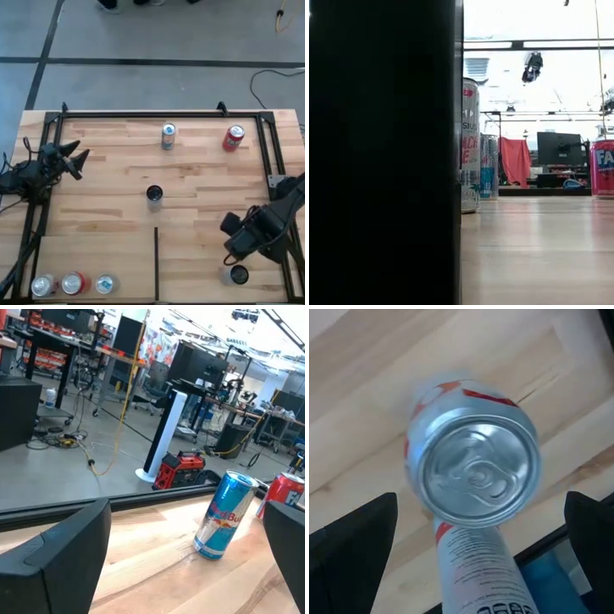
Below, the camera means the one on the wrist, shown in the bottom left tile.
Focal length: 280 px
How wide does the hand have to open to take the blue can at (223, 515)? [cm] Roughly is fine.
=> 5 cm
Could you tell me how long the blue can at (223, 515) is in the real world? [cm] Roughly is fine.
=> 14 cm
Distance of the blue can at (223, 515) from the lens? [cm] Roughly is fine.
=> 39 cm
